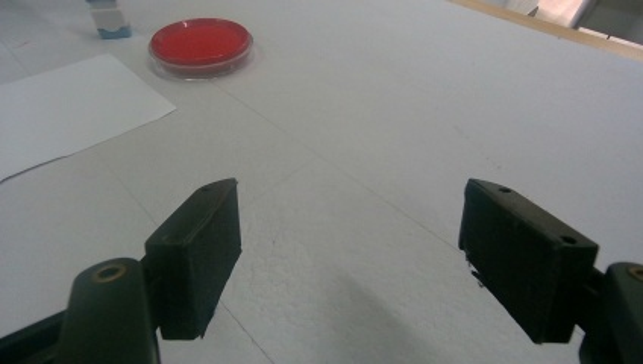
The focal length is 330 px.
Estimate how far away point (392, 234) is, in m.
0.160
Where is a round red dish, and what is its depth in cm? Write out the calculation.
Location: (199, 47)
Edge pixels: (150, 47), (249, 47)
Span in pixels = 249 - 150 = 99 px
Real span: about 7.4 cm
Depth = focal length * real span / span in pixels = 330 * 7.4 / 99 = 24.7 cm
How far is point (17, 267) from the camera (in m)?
0.140
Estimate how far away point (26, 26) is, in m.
0.292
